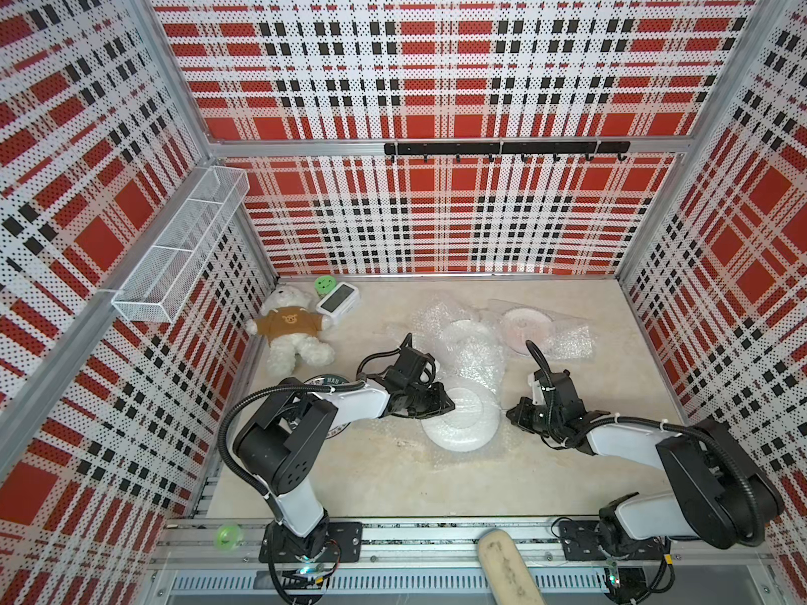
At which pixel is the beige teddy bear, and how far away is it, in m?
(294, 328), 1.024 m
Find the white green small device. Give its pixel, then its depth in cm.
(334, 305), 110.0 cm
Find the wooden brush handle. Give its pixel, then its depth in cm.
(510, 579), 67.2 cm
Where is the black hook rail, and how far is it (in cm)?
(457, 151), 90.1 cm
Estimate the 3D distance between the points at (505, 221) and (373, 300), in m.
0.478
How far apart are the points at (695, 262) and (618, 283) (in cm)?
29.4
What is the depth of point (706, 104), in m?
0.855
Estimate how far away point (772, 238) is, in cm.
72.7
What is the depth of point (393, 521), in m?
0.783
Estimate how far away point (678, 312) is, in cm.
101.0
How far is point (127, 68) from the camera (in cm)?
69.6
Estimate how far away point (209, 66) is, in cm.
78.9
